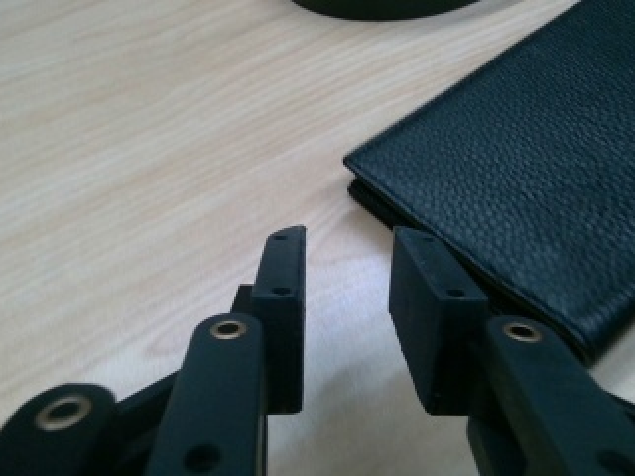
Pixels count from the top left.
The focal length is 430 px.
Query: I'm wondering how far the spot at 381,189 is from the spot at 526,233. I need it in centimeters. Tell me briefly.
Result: 4.6 centimeters
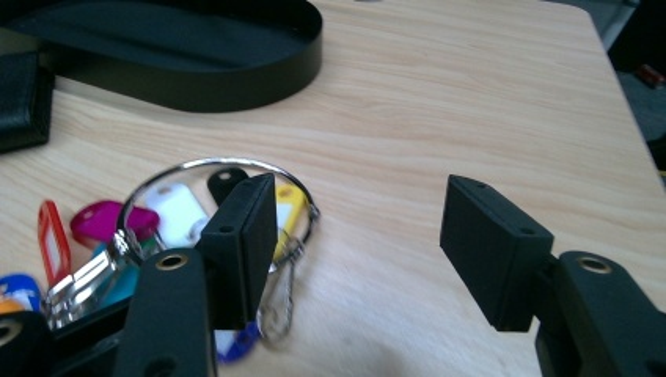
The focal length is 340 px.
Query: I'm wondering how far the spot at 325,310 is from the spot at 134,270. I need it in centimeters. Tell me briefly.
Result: 7.7 centimeters
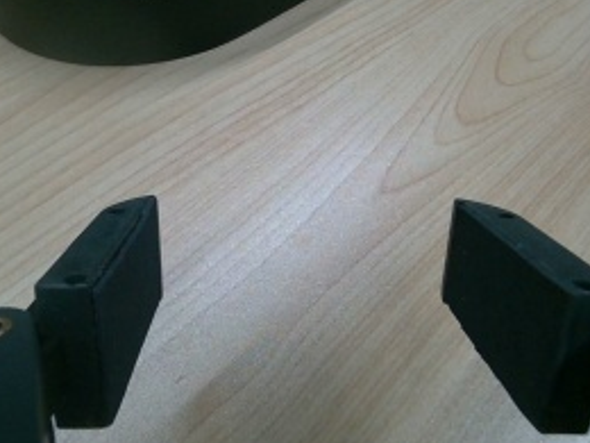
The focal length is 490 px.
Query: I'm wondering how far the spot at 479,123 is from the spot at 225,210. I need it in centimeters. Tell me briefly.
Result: 9.8 centimeters
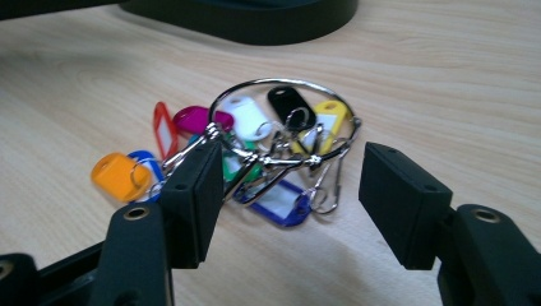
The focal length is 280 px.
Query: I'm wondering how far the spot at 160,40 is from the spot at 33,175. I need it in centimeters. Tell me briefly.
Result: 15.2 centimeters
